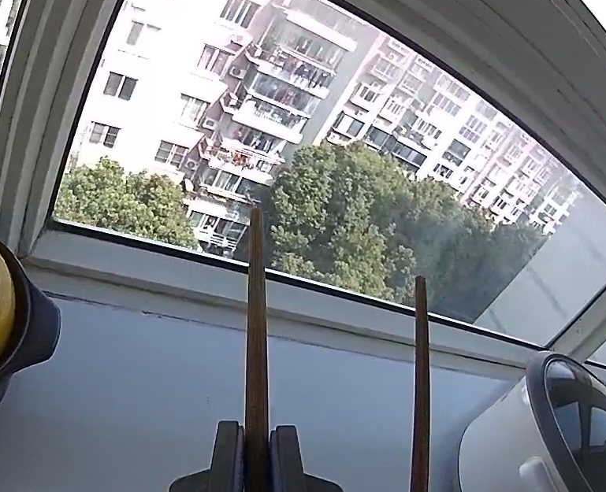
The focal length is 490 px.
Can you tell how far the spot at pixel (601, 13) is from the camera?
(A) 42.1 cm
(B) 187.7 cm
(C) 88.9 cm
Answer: (A)
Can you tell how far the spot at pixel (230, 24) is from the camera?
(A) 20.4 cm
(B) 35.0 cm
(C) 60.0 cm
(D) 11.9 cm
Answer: (B)
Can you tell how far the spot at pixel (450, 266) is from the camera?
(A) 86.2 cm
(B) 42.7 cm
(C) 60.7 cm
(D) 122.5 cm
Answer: (C)
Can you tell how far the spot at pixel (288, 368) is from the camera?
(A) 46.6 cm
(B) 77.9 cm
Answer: (A)
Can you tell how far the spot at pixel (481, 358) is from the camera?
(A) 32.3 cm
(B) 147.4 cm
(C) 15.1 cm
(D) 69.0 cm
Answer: (D)
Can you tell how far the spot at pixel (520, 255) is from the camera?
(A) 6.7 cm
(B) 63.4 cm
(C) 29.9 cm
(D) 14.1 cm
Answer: (B)
